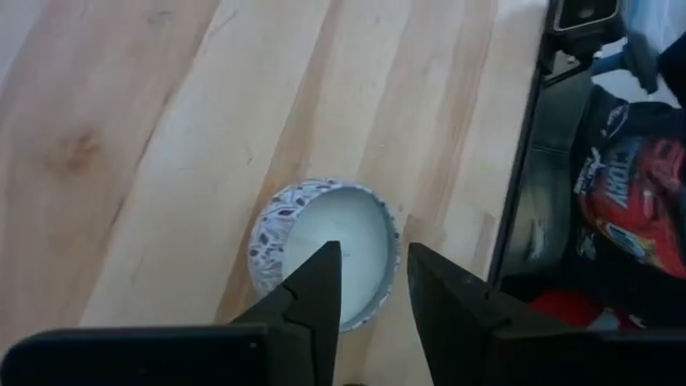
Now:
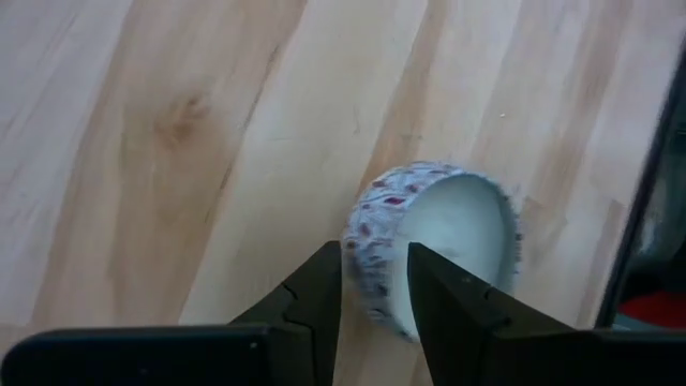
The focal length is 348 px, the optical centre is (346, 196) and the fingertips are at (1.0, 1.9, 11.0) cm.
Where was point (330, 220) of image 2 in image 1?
[229, 233]
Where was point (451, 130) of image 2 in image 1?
[337, 157]
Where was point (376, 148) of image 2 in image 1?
[269, 174]
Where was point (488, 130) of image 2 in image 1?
[370, 158]
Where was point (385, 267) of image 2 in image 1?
[278, 268]
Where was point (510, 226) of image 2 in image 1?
[390, 228]
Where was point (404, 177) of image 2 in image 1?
[295, 192]
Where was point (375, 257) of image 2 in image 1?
[271, 261]
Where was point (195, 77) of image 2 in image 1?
[87, 118]
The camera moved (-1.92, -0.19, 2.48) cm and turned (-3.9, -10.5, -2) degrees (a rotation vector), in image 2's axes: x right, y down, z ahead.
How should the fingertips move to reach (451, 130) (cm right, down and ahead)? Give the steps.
Same point in image 1: (337, 157)
Lens distortion: small
Corrected for the turn = (337, 157) rotated by (3.9, 10.5, 2) degrees = (403, 133)
Disparity in x = 403 - 451 = -48 px
Pixels from centre = 403 - 346 = 57 px
Depth = (focal length * move right - pixels from centre * move ahead) / disparity = (348 * (-1.92) - 57 * 2.48) / (-48) = (-668.16 - 141.36) / (-48) = -809.52 / (-48) = 16.9 cm
Right of the camera = (x - centre x) * depth / focal length = (451 - 346) * 16.9 / 348 = 5.1 cm
Down from the camera = (y - centre y) * depth / focal length = (130 - 196) * 16.9 / 348 = -3.2 cm
Offset = (right, down, depth) - fingertips = (5.1, -3.2, 16.9) - (1.0, 1.9, 11.0) = (4.1, -5.1, 5.9) cm
Would the fingertips close on that exact spot? no
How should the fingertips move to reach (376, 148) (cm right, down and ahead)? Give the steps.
Same point in image 1: (269, 174)
Lens distortion: small
Corrected for the turn = (269, 174) rotated by (3.9, 10.5, 2) degrees = (335, 149)
Disparity in x = 335 - 376 = -41 px
Pixels from centre = 335 - 346 = -11 px
Depth = (focal length * move right - pixels from centre * move ahead) / disparity = (348 * (-1.92) - (-11) * 2.48) / (-41) = (-668.16 - (-27.28)) / (-41) = -640.88 / (-41) = 15.6 cm
Right of the camera = (x - centre x) * depth / focal length = (376 - 346) * 15.6 / 348 = 1.3 cm
Down from the camera = (y - centre y) * depth / focal length = (148 - 196) * 15.6 / 348 = -2.2 cm
Offset = (right, down, depth) - fingertips = (1.3, -2.2, 15.6) - (1.0, 1.9, 11.0) = (0.3, -4.1, 4.6) cm
Would the fingertips close on that exact spot? no
